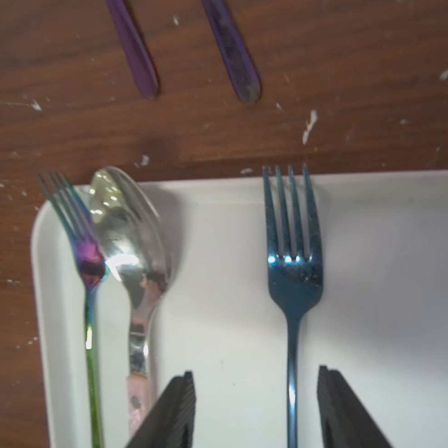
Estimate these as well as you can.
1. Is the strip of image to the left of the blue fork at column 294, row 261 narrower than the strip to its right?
no
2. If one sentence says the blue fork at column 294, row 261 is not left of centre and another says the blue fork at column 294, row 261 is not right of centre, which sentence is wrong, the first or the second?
the second
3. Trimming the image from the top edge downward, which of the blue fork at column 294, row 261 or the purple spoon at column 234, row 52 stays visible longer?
the blue fork
